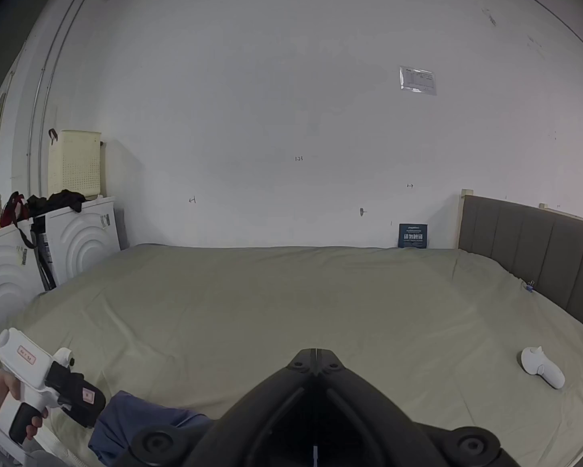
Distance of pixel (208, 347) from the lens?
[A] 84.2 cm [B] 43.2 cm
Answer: [B] 43.2 cm
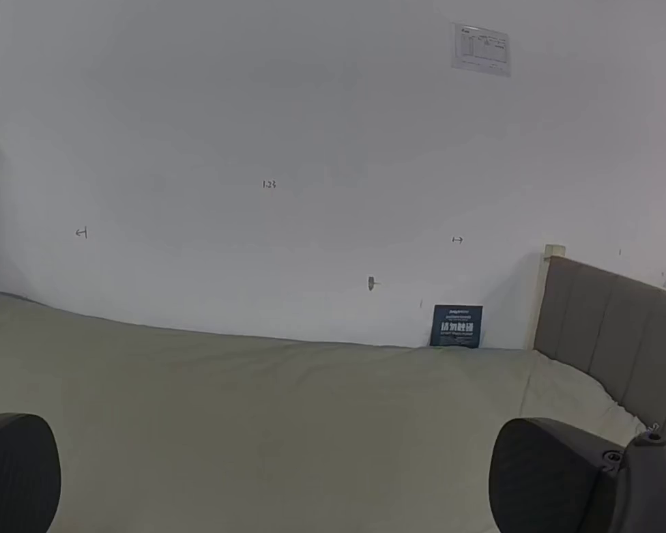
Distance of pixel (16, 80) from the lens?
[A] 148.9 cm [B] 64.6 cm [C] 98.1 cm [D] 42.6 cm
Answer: [C] 98.1 cm
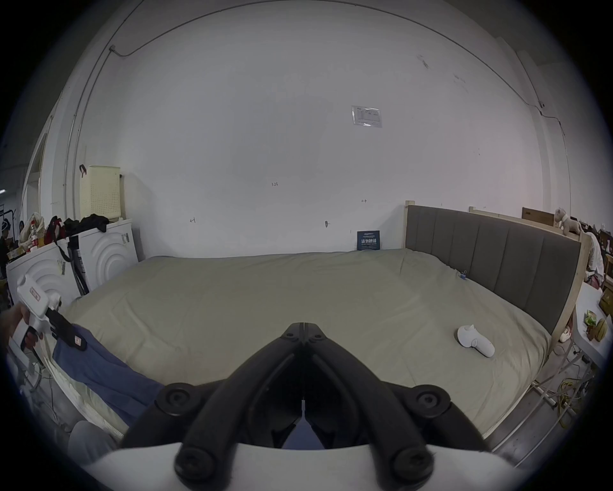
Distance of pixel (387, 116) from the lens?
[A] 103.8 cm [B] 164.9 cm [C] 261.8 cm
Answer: [A] 103.8 cm
